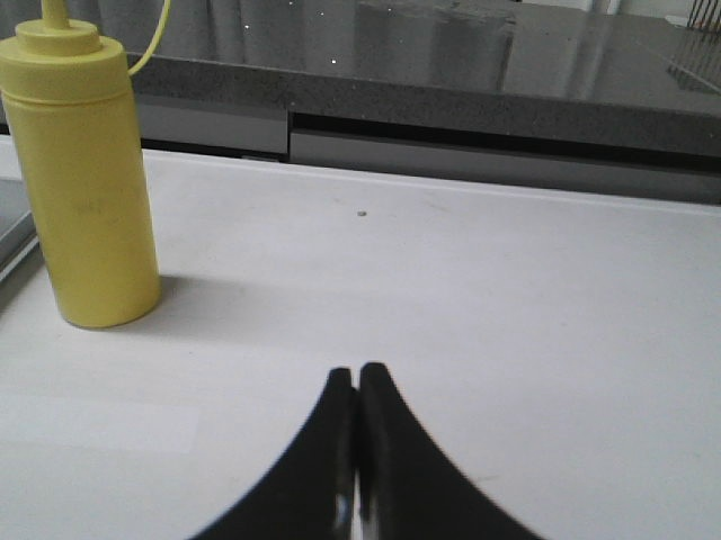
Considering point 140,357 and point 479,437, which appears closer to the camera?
point 479,437

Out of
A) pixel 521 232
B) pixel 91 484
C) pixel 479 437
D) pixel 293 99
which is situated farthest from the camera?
pixel 293 99

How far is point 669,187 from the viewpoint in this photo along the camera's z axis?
0.586 metres

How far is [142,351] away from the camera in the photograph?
0.336 meters

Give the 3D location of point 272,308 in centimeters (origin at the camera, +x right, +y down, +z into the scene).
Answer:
(-5.9, 3.6, 38.3)

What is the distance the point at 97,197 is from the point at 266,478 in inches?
10.38

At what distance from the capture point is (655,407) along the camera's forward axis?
33.6 cm

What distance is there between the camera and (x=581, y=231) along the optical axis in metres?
0.515

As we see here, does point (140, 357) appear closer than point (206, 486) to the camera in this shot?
No

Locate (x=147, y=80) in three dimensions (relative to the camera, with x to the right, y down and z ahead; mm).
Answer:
(-202, -170, 538)

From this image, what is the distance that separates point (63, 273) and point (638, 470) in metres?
0.338

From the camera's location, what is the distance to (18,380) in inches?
12.18

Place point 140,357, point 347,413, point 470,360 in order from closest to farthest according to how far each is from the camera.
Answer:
point 347,413 < point 140,357 < point 470,360

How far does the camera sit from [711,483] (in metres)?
0.294

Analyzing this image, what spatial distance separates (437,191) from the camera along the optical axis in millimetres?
557

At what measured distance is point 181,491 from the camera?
26.4 cm

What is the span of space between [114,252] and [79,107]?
0.086 metres

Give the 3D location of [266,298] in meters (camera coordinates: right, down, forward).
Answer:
(-0.064, 0.029, 0.392)

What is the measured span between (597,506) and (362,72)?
0.422 m

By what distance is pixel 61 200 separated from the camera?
294 mm

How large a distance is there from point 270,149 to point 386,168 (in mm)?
124

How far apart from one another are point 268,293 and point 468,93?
0.906 feet

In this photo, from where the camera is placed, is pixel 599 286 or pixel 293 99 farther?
pixel 293 99
